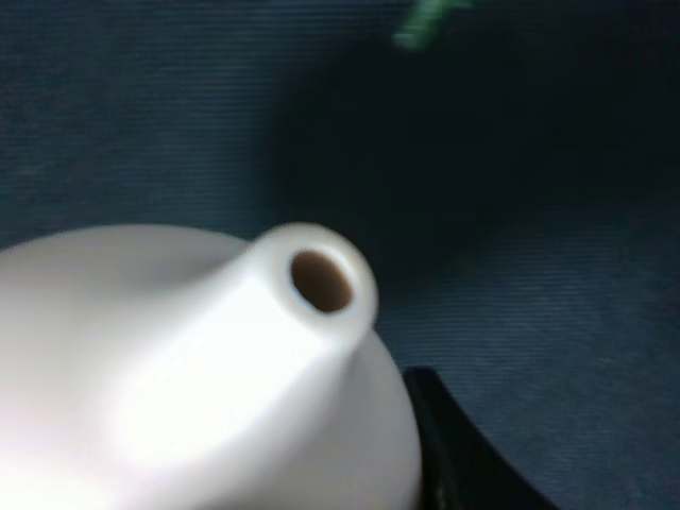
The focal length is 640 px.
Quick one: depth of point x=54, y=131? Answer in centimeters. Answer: approx. 19.7 cm
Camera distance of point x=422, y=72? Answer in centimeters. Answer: approx. 19.7 cm
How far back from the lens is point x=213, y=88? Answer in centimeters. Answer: approx. 19.4 cm
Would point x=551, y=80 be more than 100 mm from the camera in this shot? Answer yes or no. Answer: yes
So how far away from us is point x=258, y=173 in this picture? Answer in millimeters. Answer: approx. 204 mm
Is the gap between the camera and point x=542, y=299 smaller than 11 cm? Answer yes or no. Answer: no
